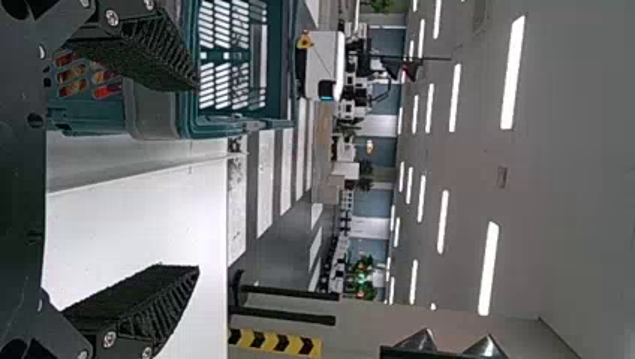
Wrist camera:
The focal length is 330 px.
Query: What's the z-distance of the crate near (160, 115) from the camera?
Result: 0.6 feet.
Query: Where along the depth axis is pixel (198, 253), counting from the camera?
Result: 1.8 feet.
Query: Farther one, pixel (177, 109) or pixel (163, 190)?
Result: Pixel (163, 190).
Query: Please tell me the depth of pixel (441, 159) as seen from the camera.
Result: 22.9 feet.
